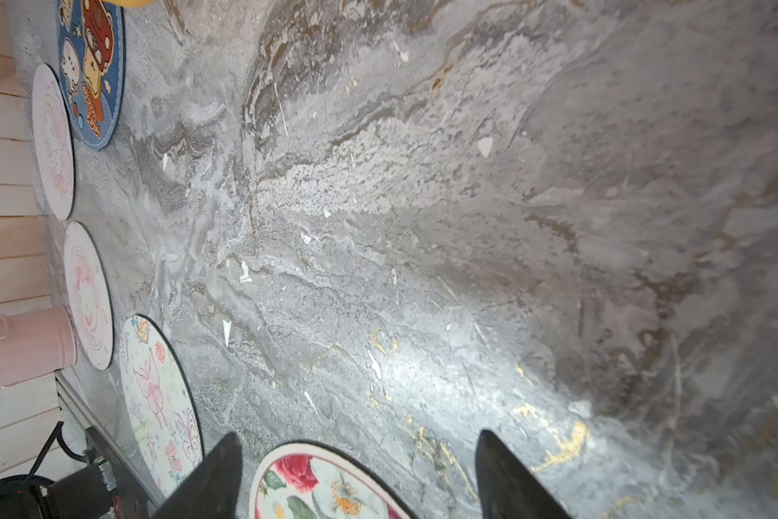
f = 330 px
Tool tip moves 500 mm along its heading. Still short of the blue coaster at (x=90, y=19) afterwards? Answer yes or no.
No.
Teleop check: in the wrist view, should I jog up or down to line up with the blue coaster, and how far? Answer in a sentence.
For the arm to point straight at the blue coaster, its up/down shift in the gripper's own frame is 141 mm up.
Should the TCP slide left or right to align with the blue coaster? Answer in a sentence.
Relative to my fingers, the blue coaster is on my left.
